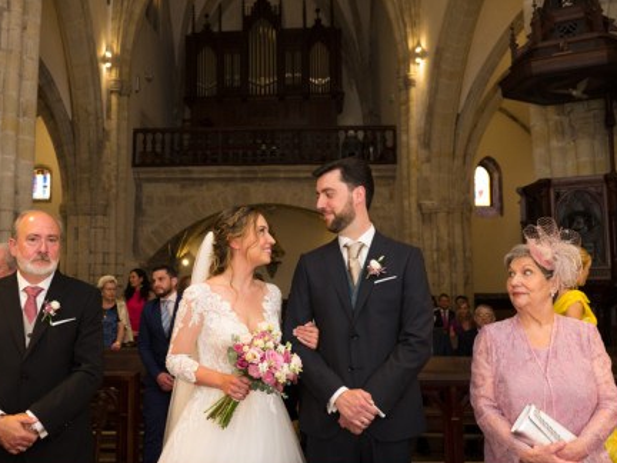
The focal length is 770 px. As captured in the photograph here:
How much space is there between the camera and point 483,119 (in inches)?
644

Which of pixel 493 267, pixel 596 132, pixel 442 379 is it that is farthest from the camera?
pixel 493 267

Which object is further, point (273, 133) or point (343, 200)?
point (273, 133)

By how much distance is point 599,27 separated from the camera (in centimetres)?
704

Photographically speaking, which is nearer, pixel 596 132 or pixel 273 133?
pixel 596 132

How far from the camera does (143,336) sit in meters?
4.95

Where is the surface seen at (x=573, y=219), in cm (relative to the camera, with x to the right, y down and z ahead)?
(241, -11, 722)

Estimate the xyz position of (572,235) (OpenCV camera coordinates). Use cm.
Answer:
(160, 2, 482)

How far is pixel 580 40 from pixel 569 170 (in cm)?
146

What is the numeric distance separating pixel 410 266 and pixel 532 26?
536cm

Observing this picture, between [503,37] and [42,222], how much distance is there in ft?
39.1

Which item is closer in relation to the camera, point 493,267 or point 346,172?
point 346,172

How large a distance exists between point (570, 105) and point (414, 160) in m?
7.11

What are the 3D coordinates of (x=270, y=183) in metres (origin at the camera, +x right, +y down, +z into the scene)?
(-0.83, -1.05, 16.84)

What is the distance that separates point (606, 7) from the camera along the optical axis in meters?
8.11

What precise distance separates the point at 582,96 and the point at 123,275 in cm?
1054

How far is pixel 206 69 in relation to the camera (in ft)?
69.2

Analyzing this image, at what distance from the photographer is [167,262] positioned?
18.4 metres

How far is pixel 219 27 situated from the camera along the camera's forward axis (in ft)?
71.2

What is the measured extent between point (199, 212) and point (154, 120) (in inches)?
164

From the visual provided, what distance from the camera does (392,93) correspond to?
18.9 m

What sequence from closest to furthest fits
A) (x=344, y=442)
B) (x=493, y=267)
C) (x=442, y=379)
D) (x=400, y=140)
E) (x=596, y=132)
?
(x=344, y=442) → (x=442, y=379) → (x=596, y=132) → (x=400, y=140) → (x=493, y=267)

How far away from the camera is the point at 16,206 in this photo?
8837 mm
